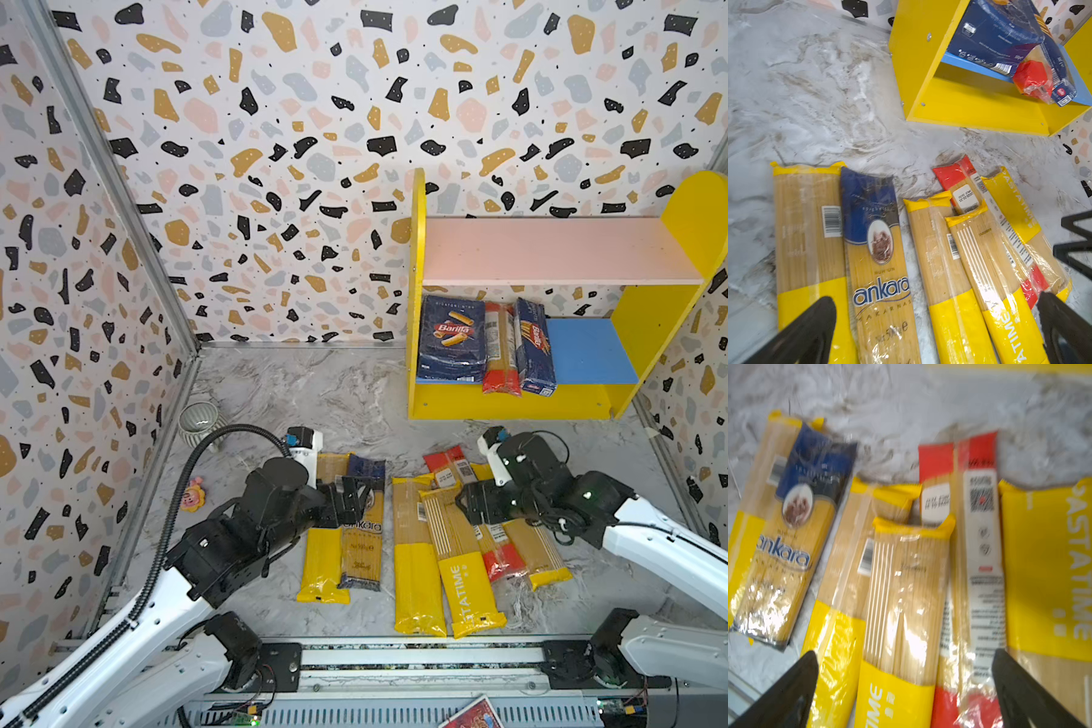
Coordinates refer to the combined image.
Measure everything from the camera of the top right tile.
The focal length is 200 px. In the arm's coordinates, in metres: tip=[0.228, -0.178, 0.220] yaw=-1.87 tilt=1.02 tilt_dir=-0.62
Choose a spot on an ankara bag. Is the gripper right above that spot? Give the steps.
Ankara bag: pixel (877, 252)
Going straight down, the gripper lands at: (865, 309)
Offset right in the picture: about 0.007 m
Offset up in the picture: about 0.061 m
Picture right, in the arm's axes = (cos(yaw), sin(yaw)) = (cos(-1.87), sin(-1.87)) = (-0.295, -0.956)
Picture up, in the arm's axes = (-sin(yaw), cos(yaw)) = (0.956, -0.295)
Move = offset right * picture right + offset up * picture up = 0.007 * (-0.295, -0.956) + 0.061 * (0.956, -0.295) = (0.056, -0.025) m
Goal = tip + move = (0.228, -0.178) + (0.056, -0.025) = (0.284, -0.203) m
Length of the move = sqrt(0.056^2 + (-0.025)^2) = 0.061 m
Lined up (within 0.02 m)? 0.061 >= 0.02, so no
